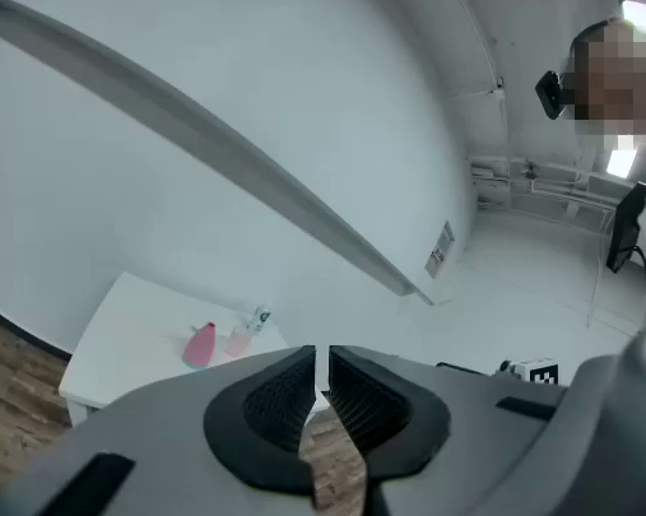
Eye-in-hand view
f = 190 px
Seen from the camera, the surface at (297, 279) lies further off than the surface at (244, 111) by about 58.0 cm.
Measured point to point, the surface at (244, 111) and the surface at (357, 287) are 135.3 cm apart.
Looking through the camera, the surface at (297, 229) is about 107.8 cm away.
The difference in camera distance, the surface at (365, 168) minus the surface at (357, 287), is -50.5 cm.
